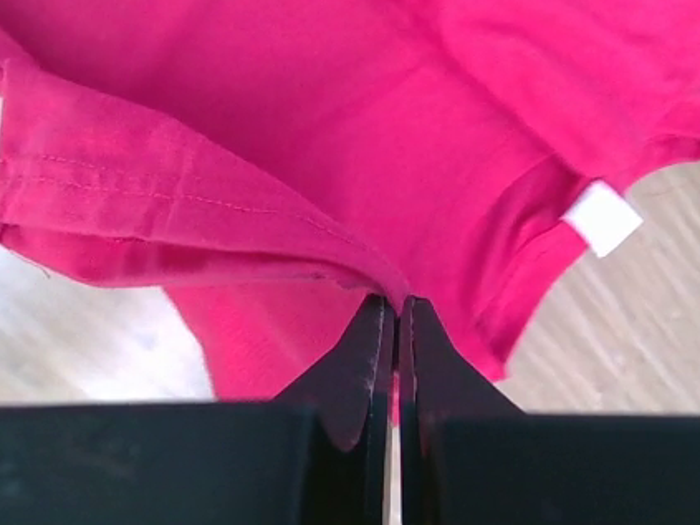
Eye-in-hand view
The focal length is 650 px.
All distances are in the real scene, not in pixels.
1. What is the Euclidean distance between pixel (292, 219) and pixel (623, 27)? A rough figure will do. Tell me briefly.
roughly 0.23 m
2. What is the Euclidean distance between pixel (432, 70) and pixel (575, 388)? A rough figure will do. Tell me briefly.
roughly 0.19 m
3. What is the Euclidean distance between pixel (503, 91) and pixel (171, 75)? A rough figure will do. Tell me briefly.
roughly 0.14 m
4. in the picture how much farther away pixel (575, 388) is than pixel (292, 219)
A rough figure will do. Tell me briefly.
Pixel (575, 388) is 0.19 m farther back.
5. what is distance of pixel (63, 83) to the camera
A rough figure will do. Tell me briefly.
Roughly 0.21 m.
